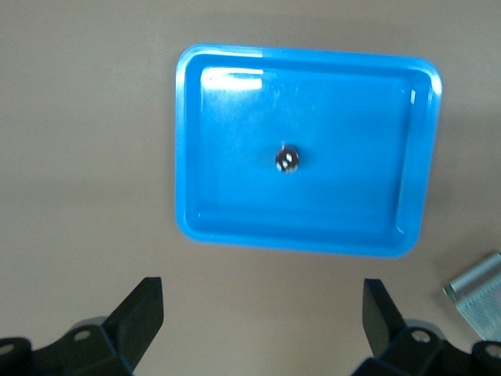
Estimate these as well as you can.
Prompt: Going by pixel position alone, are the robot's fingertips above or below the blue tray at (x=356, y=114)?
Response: below

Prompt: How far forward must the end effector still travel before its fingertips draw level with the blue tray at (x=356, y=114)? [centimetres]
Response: 30.9 cm

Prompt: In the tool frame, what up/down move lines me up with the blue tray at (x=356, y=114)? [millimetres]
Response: 109 mm up

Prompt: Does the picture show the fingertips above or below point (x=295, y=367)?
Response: above

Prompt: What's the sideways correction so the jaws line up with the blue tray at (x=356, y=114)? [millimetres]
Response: 108 mm to the right

